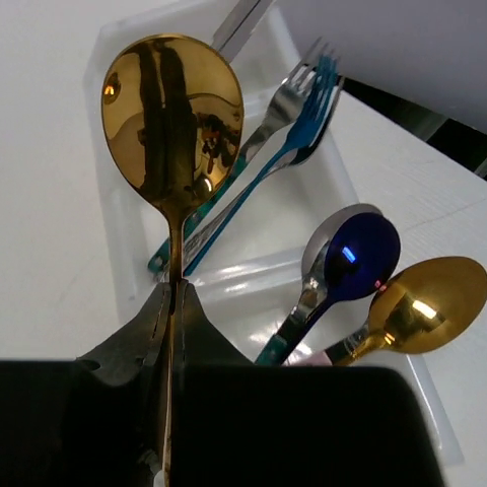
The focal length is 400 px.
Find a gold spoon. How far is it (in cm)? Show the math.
Pixel: (430, 301)
Opposite edges: (374, 298), (424, 352)
Span in pixels = √((424 − 374)² + (352 − 298)²) = 74 px
True span ≈ 4.0 cm
Depth = focal length × true span ÷ span in pixels = 400 × 4.0 ÷ 74 = 21.6 cm
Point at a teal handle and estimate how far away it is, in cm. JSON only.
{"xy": [159, 259], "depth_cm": 32.2}
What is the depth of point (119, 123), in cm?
11.1
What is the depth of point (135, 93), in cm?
10.8
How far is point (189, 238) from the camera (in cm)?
31.5
